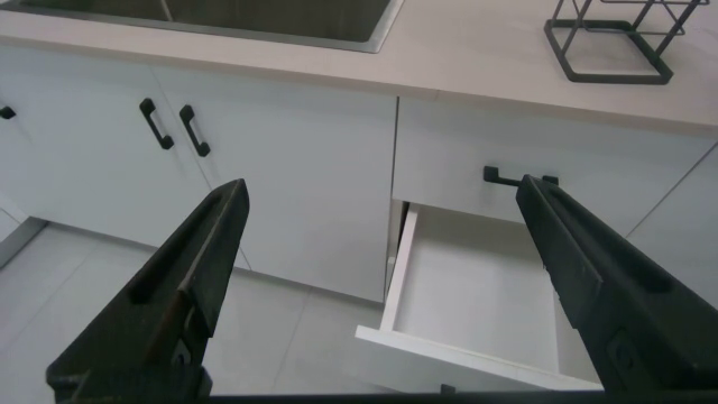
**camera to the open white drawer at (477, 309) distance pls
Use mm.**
717 mm

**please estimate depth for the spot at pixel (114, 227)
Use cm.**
103.0 cm

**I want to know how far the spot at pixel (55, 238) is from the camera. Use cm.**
123.2 cm

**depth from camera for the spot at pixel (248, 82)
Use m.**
0.528 m

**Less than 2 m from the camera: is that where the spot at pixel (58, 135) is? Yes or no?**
Yes

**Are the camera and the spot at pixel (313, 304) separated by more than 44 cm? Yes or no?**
Yes

